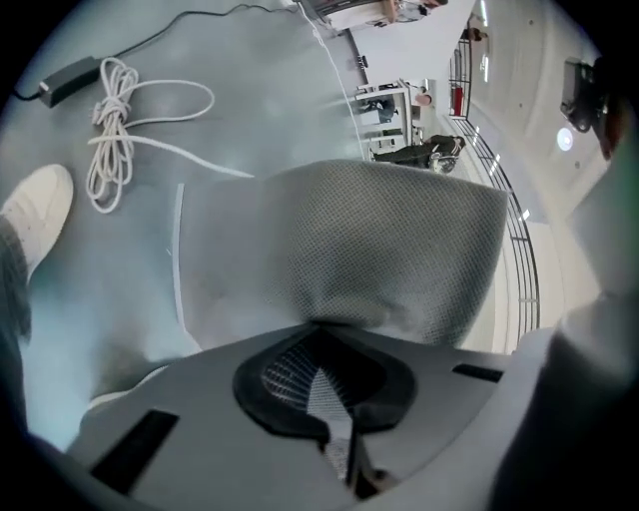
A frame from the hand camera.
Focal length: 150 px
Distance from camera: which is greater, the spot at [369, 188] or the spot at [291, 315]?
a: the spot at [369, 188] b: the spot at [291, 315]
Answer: b
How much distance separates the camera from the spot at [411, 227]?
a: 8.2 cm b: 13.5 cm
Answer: a
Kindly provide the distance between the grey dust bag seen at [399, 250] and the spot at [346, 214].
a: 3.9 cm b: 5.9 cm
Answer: a
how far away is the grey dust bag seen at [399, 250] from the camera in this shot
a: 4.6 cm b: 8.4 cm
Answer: b
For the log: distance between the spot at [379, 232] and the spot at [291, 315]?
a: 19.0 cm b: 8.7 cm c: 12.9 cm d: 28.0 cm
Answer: b
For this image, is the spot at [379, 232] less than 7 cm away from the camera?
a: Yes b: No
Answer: b
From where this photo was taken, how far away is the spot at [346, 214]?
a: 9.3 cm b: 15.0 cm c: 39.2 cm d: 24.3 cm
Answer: a
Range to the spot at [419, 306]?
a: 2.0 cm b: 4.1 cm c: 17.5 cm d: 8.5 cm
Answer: d
